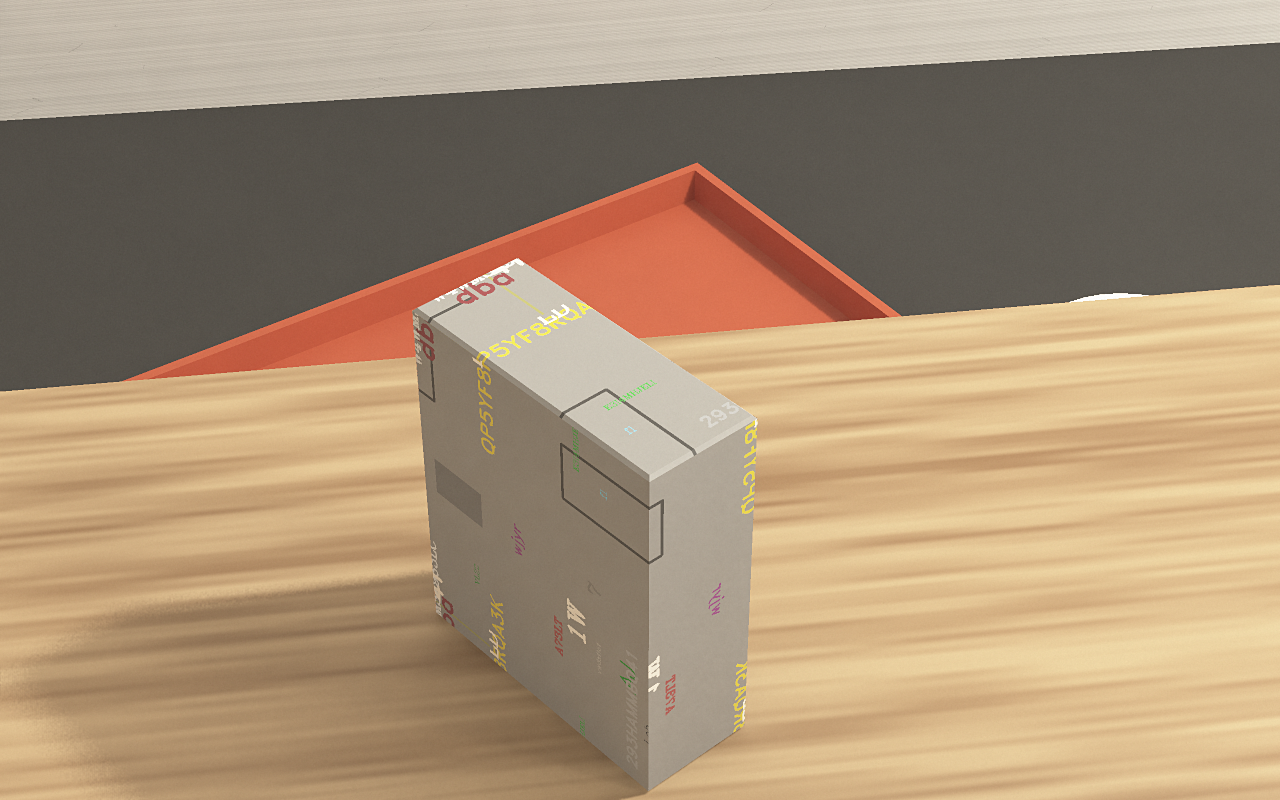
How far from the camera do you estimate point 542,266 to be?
1.041 metres

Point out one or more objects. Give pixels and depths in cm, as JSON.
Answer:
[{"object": "box", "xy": [588, 516], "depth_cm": 43.8}]

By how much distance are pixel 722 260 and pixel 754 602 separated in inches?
21.35

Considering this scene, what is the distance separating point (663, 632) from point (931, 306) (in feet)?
1.967

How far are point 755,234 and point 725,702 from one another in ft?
1.956

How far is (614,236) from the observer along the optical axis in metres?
1.061

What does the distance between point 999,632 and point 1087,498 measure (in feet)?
0.178

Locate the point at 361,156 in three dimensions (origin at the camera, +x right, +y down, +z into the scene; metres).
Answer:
(-0.142, -0.124, 1.123)

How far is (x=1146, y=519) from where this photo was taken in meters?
0.538

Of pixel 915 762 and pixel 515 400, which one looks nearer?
pixel 515 400

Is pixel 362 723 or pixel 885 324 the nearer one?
pixel 362 723

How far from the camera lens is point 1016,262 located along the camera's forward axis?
104.9cm

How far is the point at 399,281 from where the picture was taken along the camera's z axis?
1002 millimetres

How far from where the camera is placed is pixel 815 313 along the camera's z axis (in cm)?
101.2

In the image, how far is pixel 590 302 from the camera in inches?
40.10

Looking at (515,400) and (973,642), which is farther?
(973,642)

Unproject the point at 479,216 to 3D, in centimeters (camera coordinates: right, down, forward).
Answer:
(-7.9, -9.0, 108.0)

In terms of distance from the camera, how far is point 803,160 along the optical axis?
112.0 cm
